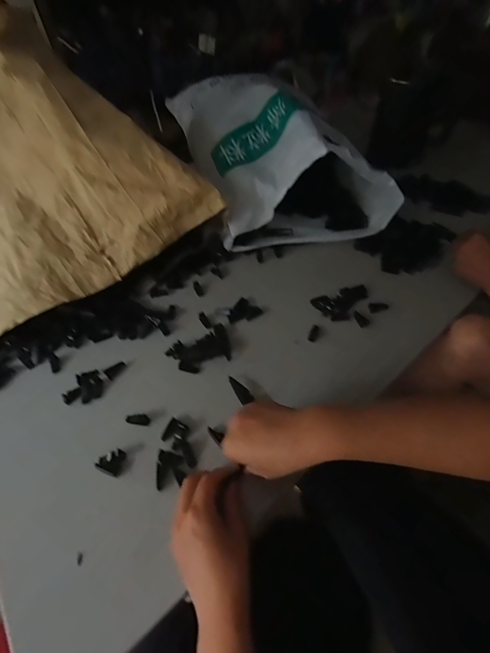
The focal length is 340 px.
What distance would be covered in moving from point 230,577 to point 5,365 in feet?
1.448

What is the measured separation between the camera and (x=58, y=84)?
1.993 ft

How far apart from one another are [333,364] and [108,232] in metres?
0.437

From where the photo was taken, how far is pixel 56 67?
620 mm

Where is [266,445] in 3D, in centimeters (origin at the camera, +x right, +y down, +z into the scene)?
(2.1, 11.3, 35.3)

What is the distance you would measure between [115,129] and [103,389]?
1.489 feet

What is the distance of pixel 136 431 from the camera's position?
0.468 m

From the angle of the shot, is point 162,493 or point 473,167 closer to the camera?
point 162,493

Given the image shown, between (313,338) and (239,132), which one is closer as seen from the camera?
(313,338)

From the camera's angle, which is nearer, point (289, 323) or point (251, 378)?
point (251, 378)

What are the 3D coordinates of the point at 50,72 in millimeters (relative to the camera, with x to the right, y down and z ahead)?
(-379, -493, 607)

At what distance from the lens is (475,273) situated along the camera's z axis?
1.792ft

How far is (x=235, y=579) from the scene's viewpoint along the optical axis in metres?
0.335

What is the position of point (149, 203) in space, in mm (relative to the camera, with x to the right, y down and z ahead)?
(-166, -214, 571)

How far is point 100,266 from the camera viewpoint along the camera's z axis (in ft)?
1.896

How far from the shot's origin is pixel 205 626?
0.321 meters

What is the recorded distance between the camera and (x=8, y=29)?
0.607m

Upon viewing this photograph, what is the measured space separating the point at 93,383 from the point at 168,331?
13.3 cm

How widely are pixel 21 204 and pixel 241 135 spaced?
0.456 m

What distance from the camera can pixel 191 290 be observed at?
2.052 feet

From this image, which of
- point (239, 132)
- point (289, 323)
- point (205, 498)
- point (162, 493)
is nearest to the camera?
point (205, 498)

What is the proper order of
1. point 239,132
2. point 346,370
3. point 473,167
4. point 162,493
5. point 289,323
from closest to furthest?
1. point 162,493
2. point 346,370
3. point 289,323
4. point 239,132
5. point 473,167

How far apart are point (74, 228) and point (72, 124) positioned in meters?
0.187
